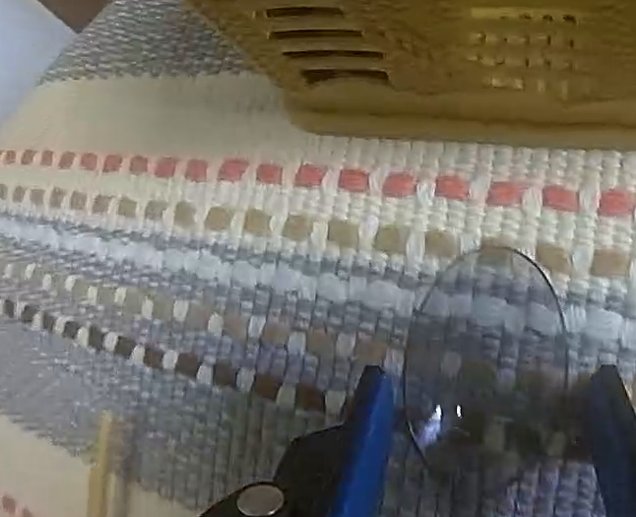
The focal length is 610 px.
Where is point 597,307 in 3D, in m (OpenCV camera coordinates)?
(0.059, 0.011, 0.120)

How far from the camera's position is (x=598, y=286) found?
12.0 cm

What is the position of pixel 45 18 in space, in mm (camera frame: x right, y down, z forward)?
(-283, -224, 523)

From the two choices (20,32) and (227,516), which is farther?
(20,32)

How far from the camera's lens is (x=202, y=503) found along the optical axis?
152mm

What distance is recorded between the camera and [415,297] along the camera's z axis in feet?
0.45

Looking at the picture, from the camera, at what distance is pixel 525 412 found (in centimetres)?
12.2

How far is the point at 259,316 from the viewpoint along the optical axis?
0.15 meters

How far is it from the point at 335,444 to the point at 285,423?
0.159 ft

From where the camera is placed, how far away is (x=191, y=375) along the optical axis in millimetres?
161

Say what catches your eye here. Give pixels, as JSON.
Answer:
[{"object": "clear plastic spoon", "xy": [485, 348]}]

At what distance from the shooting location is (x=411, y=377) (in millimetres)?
135

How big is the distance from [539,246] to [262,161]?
0.08m

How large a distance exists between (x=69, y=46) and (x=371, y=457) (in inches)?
7.99

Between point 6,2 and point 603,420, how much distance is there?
1.891ft

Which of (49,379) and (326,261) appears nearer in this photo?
(326,261)

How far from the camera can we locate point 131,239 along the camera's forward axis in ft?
0.59

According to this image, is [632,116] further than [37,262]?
No
